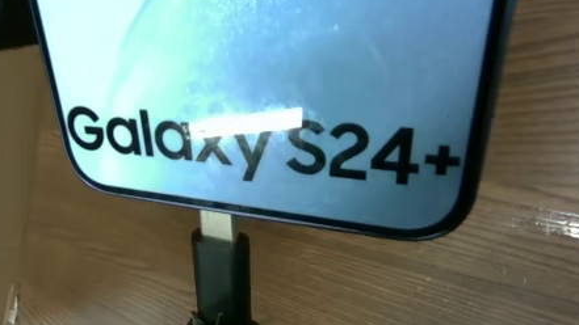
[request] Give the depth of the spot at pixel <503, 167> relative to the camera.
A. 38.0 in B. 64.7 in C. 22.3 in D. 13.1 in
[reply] D
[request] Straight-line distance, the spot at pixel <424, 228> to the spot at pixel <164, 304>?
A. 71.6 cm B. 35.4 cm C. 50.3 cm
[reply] C
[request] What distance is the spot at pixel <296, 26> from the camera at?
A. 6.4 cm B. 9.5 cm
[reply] A
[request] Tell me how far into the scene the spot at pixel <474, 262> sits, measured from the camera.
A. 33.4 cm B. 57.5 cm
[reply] A
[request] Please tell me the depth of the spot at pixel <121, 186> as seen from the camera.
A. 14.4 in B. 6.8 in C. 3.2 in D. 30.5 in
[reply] C
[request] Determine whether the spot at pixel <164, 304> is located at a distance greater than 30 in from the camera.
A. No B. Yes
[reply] A
